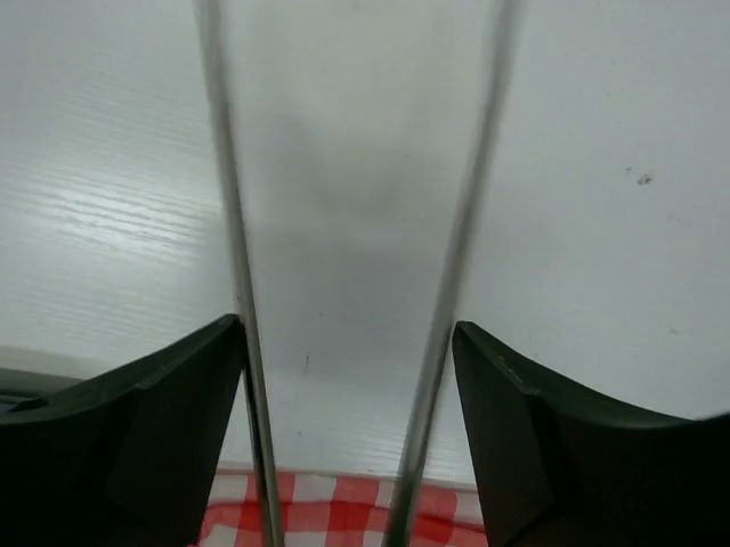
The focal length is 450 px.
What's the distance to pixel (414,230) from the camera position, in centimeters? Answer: Estimated at 27.8 centimeters.
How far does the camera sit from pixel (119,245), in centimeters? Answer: Depth: 24.0 centimeters.
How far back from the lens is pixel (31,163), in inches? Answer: 8.9 inches from the camera.
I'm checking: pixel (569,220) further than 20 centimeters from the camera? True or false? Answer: true
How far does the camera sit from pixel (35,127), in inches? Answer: Depth: 8.8 inches.
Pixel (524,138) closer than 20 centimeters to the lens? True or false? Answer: false
